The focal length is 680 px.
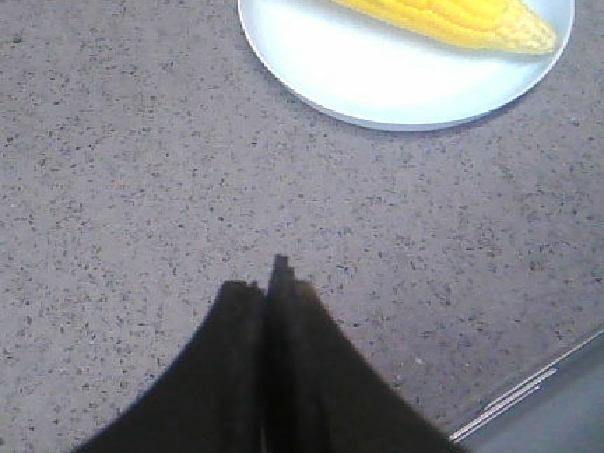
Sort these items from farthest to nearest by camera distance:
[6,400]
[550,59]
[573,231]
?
[550,59], [573,231], [6,400]

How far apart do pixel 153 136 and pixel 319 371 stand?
0.947 ft

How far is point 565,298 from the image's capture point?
0.320m

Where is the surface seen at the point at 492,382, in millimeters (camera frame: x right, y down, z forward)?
(81, 66, 304)

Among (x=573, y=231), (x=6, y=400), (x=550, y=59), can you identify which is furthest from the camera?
(x=550, y=59)

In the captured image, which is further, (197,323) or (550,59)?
(550,59)

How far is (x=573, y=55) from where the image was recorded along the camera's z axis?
37.9 centimetres

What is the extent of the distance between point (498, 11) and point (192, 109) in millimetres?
166

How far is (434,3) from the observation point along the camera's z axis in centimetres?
34.6

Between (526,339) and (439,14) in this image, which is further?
(439,14)

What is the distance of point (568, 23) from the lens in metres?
0.367

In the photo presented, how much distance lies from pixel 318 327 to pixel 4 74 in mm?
339

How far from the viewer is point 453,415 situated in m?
0.298

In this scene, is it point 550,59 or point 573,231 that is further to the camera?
point 550,59

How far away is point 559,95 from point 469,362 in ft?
0.510

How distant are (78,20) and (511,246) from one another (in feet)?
0.896

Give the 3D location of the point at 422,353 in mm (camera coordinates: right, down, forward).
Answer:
(53, 55, 309)

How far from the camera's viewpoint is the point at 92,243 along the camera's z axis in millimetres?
332

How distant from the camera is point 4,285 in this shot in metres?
0.323

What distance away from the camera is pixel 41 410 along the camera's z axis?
298mm

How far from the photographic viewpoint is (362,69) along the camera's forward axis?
37.1 centimetres

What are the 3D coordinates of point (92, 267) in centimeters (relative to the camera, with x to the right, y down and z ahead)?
(-10.0, 2.0, 32.7)

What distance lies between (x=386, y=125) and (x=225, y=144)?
8.4cm
